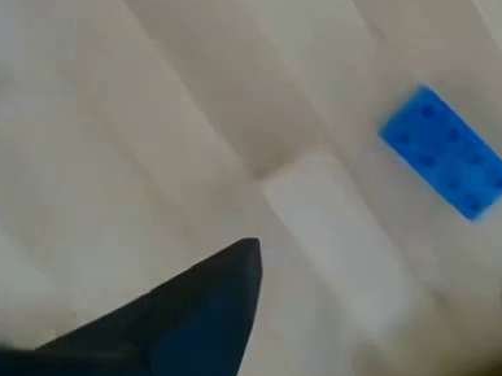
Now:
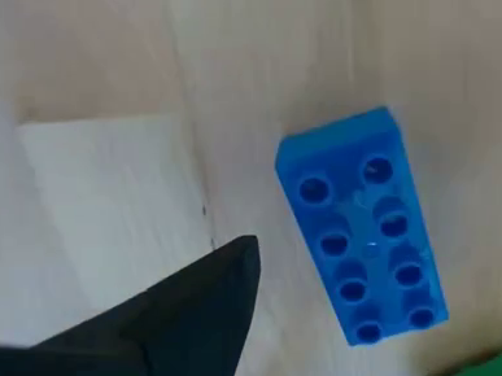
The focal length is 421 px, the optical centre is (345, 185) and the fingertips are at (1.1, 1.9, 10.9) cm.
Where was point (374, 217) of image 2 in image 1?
[439, 136]
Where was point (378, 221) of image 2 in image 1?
[442, 137]
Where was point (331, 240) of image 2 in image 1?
[424, 158]
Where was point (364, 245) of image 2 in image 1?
[444, 155]
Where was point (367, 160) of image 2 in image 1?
[422, 110]
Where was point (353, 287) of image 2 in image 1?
[450, 177]
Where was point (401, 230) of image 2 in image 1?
[457, 135]
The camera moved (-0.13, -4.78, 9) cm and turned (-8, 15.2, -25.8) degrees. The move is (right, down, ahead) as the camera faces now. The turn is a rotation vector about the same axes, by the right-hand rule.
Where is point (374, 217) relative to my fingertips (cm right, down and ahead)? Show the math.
In image 1: (439, 136)
Lens distortion: small
Without the rotation = (439, 136) rotated by (8, -15.2, 25.8) degrees = (355, 100)
Parallax in y = 100 − 217 = -117 px
Pixels from centre = 100 − 185 = -85 px
Depth = (focal length × move down − pixels from centre × move ahead) / parallax = (421 × (-4.78) − (-85) × 9) / (-117) = (-2012.38 − (-765)) / (-117) = -1247.38 / (-117) = 10.7 cm
Right of the camera = (x − centre x) × depth / focal length = (374 − 345) × 10.7 / 421 = 0.7 cm
Down from the camera = (y − centre y) × depth / focal length = (217 − 185) × 10.7 / 421 = 0.8 cm
Offset = (right, down, depth) − fingertips = (0.7, 0.8, 10.7) − (1.1, 1.9, 10.9) = (-0.4, -1.1, -0.2) cm
Between the fingers? maybe
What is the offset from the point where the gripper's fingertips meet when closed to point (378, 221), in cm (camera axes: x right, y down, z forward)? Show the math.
In image 1: (442, 137)
Lens distortion: small
Without the rotation = (442, 137) rotated by (8, -15.2, 25.8) degrees = (357, 103)
Parallax in y = 103 − 221 = -118 px
Pixels from centre = 103 − 185 = -82 px
Depth = (focal length × move down − pixels from centre × move ahead) / parallax = (421 × (-4.78) − (-82) × 9) / (-118) = (-2012.38 − (-738)) / (-118) = -1274.38 / (-118) = 10.8 cm
Right of the camera = (x − centre x) × depth / focal length = (378 − 345) × 10.8 / 421 = 0.8 cm
Down from the camera = (y − centre y) × depth / focal length = (221 − 185) × 10.8 / 421 = 0.9 cm
Offset = (right, down, depth) − fingertips = (0.8, 0.9, 10.8) − (1.1, 1.9, 10.9) = (-0.3, -1.0, -0.1) cm
Between the fingers? yes
